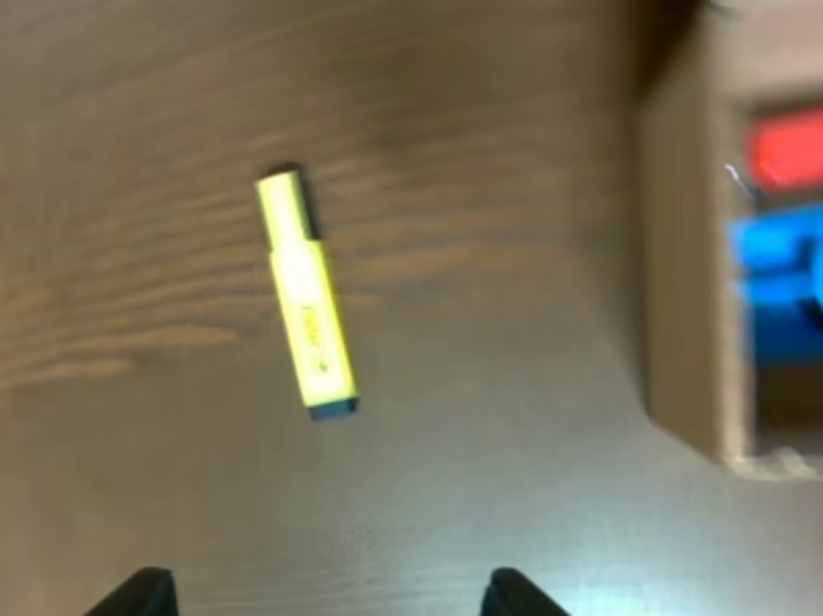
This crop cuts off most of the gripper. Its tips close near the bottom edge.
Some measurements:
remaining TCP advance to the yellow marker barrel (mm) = 222
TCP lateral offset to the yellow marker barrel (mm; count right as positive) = -7
